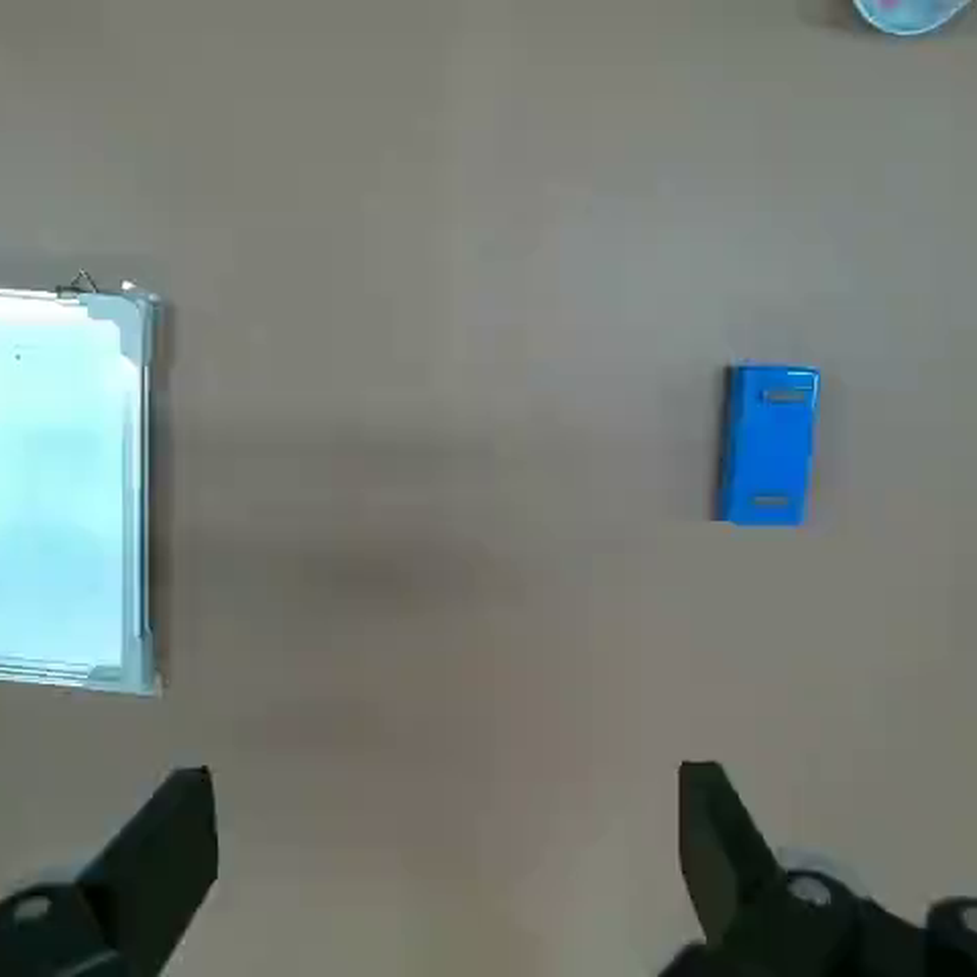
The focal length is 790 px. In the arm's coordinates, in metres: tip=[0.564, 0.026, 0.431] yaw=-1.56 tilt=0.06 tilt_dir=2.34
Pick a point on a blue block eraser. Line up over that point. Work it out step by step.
Blue block eraser: at (768, 397)
Where the gripper would land: (511, 477)
Offset right in the picture ≈ 0.173 m
Offset up in the picture ≈ 0.056 m
Picture right, in the arm's axes = (cos(yaw), sin(yaw)) = (cos(-1.56), sin(-1.56)) = (0.011, -1.000)
Picture up, in the arm's axes = (-sin(yaw), cos(yaw)) = (1.000, 0.011)
Move = offset right * picture right + offset up * picture up = 0.173 * (0.011, -1.000) + 0.056 * (1.000, 0.011) = (0.058, -0.172) m
Target = tip + move = (0.564, 0.026) + (0.058, -0.172) = (0.622, -0.146) m
Distance to move = sqrt(0.058^2 + (-0.172)^2) = 0.182 m
Lined up to begin with (within 0.02 m)? 0.182 >= 0.02, so no
